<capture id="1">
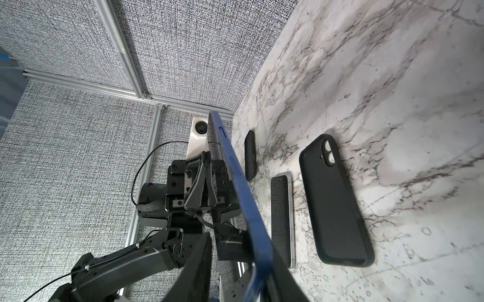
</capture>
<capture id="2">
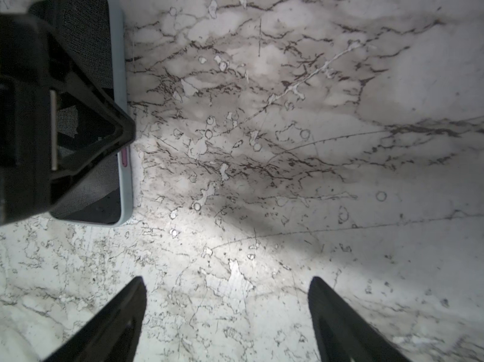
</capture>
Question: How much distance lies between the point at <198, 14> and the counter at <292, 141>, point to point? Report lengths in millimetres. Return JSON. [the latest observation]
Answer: {"answer_mm": 94}

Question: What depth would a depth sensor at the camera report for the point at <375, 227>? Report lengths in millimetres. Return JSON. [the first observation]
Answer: {"answer_mm": 171}

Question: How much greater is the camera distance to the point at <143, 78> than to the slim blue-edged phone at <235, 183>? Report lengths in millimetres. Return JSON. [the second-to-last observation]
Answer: {"answer_mm": 662}

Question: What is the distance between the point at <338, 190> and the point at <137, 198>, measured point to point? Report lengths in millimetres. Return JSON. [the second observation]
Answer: {"answer_mm": 137}

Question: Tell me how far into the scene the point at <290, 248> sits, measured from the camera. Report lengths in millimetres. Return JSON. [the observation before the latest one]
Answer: {"answer_mm": 284}

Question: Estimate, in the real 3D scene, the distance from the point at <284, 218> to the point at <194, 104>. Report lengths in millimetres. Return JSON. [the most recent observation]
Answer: {"answer_mm": 90}

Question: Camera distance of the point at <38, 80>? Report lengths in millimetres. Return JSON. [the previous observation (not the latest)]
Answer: {"answer_mm": 755}

